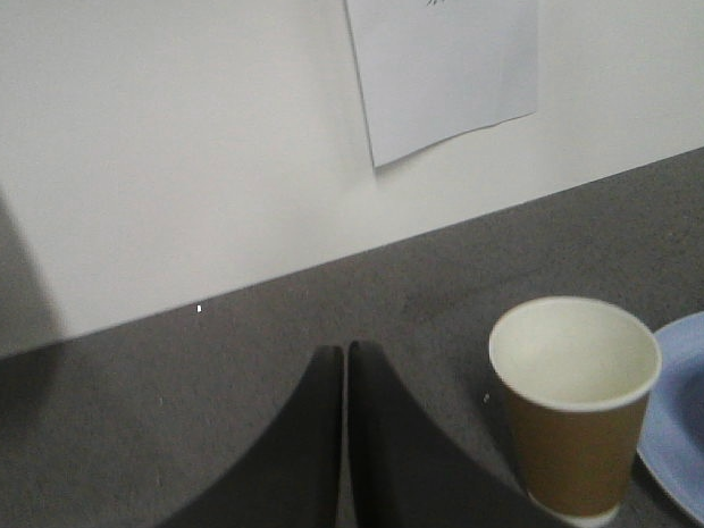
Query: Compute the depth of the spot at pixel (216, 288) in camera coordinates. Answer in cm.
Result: 66.4
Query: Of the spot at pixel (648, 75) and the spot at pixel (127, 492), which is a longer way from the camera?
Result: spot at pixel (648, 75)
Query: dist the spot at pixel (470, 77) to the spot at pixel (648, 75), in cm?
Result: 21.6
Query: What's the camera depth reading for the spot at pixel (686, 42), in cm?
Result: 62.3
